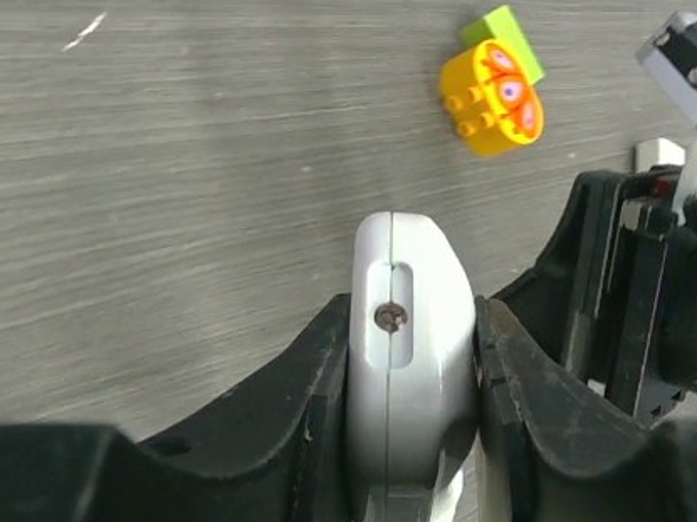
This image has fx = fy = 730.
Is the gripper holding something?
Yes, there is an object between its jaws.

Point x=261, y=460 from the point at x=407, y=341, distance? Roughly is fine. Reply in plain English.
Straight line: 49 mm.

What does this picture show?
A black gripper holds a smooth white object with a screw in it above a grey wood-grain surface, with toy blocks and part of another black mechanical device nearby.

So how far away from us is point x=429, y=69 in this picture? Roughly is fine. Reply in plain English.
About 415 mm.

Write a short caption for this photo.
A robot gripper holding a white plastic object over a grey surface.

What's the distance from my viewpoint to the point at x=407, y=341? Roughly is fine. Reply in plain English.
Somewhere near 113 mm.

